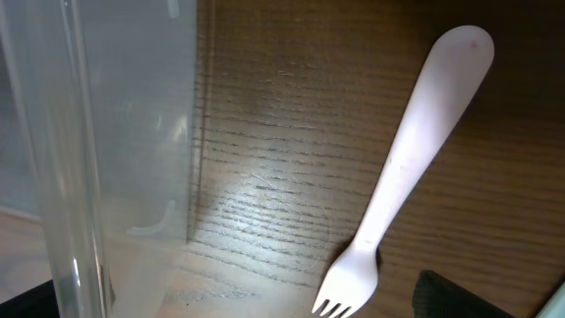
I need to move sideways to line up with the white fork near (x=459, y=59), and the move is 7.6 cm to the right.
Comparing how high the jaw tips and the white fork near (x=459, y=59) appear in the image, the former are lower.
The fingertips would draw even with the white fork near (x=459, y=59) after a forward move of 5.6 cm.
